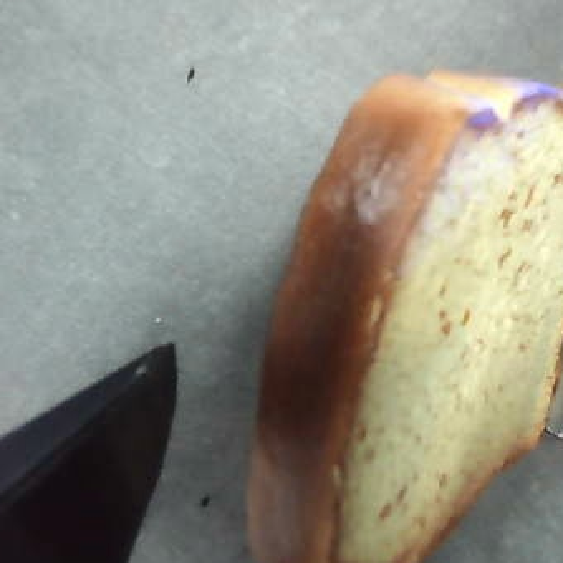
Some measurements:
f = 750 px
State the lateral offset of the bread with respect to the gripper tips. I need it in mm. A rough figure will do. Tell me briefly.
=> It comes to 7 mm right.
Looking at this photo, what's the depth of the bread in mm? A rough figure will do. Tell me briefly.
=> Maybe 127 mm.
